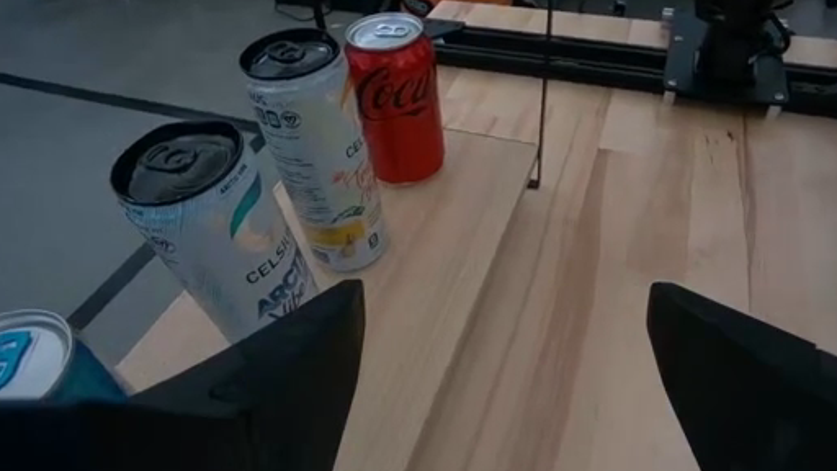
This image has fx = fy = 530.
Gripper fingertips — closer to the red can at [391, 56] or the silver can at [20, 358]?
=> The silver can.
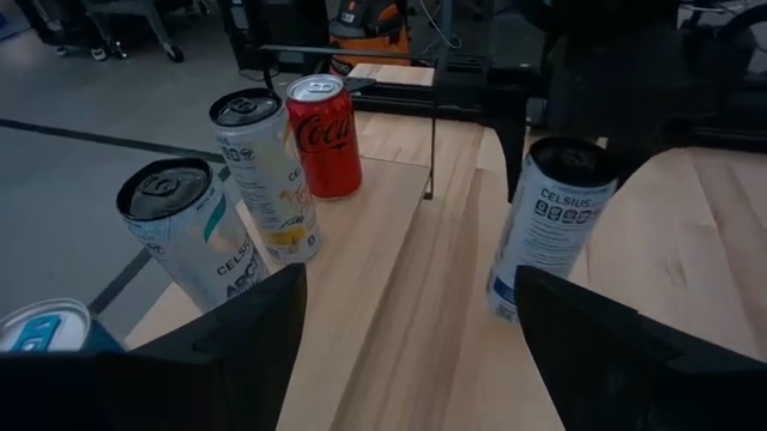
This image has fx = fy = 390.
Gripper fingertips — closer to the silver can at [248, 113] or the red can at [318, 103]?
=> The silver can.
